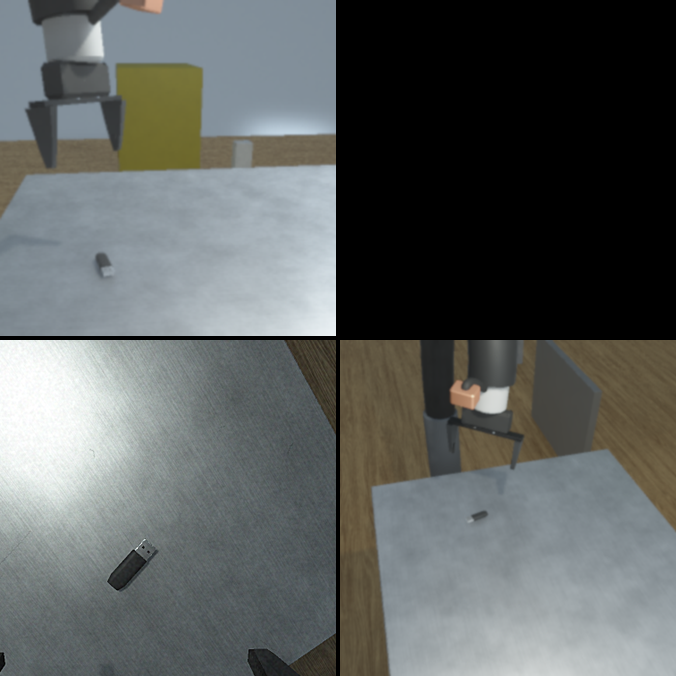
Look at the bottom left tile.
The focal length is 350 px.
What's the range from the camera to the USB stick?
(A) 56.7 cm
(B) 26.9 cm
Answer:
B
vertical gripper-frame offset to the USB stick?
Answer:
up: 0.3 cm
